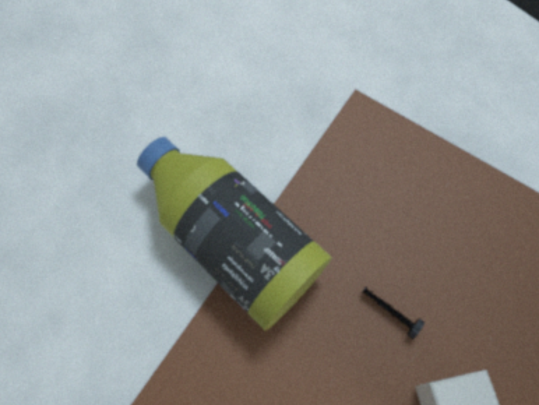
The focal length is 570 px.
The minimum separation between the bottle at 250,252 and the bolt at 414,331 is 3.0 cm.
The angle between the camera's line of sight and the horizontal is 70 deg.
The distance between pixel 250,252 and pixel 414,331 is 12.5 cm.
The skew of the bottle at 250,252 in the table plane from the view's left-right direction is 44 deg.
